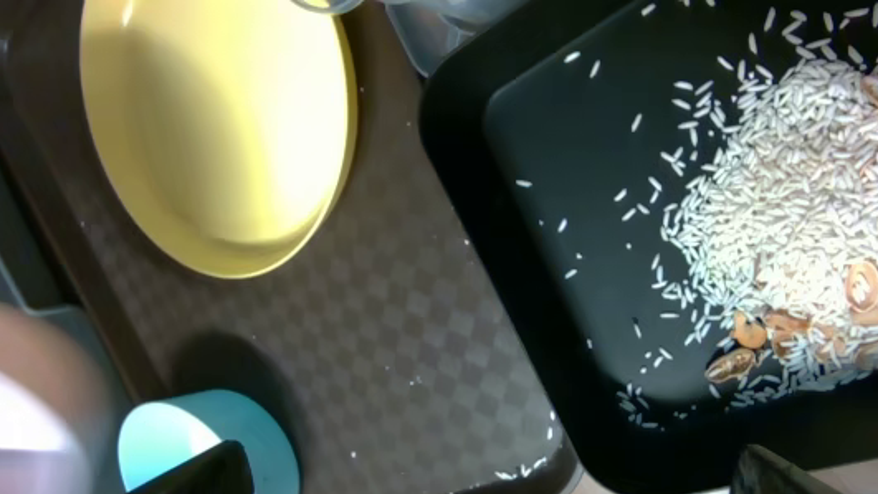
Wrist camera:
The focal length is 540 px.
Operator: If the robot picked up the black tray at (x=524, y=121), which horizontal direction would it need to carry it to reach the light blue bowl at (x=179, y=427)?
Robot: left
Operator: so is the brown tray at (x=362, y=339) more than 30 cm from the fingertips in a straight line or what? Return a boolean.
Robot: false
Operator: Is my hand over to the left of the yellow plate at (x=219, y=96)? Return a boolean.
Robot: false
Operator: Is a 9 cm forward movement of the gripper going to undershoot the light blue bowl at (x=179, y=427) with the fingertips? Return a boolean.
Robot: true
